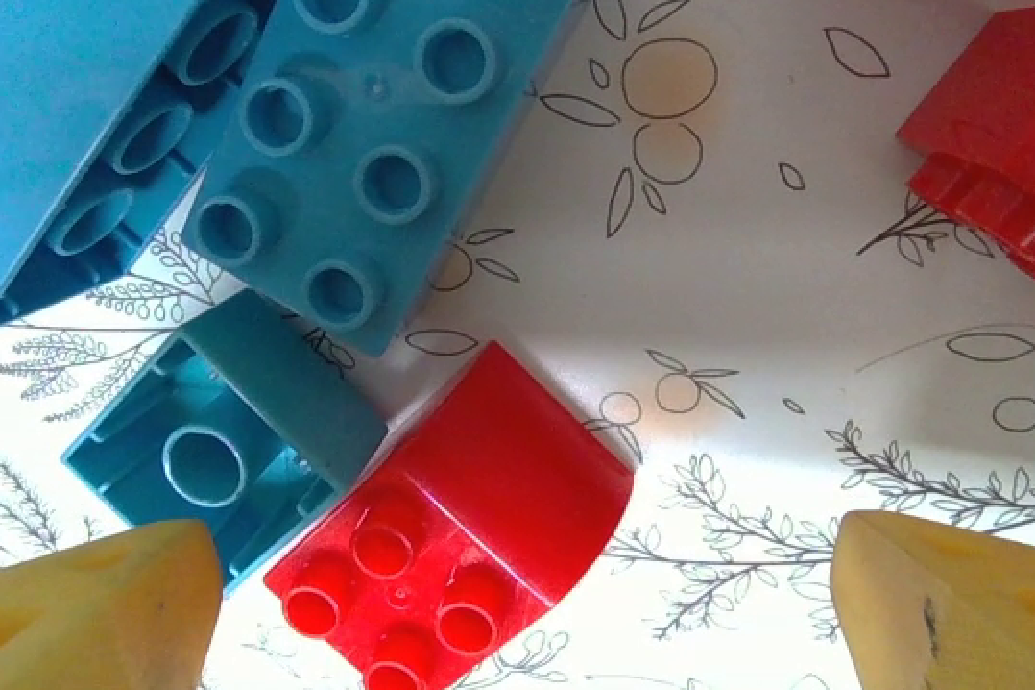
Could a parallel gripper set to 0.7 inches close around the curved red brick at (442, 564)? No.
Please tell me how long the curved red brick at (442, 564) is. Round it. 2 inches.
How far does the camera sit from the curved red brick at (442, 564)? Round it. 4 inches.
